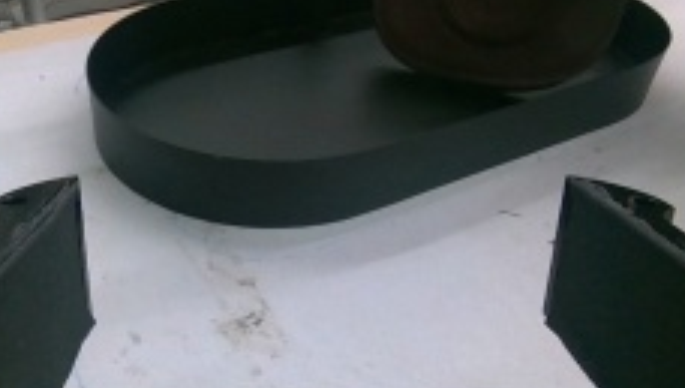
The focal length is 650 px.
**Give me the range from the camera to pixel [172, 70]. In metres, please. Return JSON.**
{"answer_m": 0.317}

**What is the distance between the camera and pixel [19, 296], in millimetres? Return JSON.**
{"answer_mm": 71}

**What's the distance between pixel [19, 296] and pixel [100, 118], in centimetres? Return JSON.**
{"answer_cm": 18.5}

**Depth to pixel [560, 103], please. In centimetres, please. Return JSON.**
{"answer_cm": 28.6}

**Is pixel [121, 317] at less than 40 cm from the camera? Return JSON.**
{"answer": true}

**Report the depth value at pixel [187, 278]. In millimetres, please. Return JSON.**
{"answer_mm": 213}

